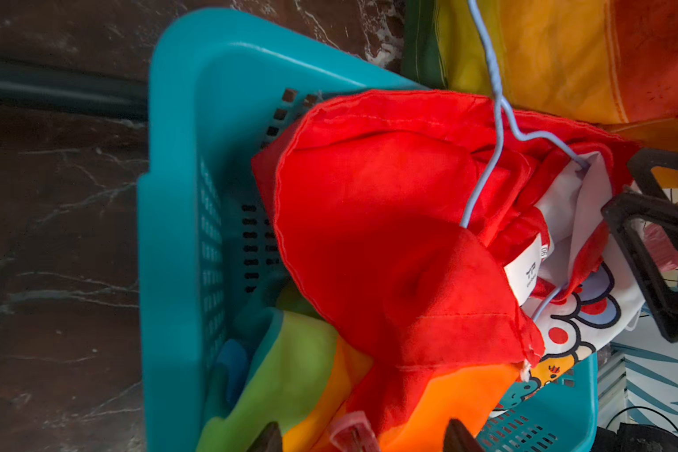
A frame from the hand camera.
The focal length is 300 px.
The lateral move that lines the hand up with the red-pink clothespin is 0.5 cm to the left.
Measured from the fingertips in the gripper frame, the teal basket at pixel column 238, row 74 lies 5.1 cm to the left, 9.8 cm up and 8.0 cm forward.
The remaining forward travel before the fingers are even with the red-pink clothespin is 0.7 cm.
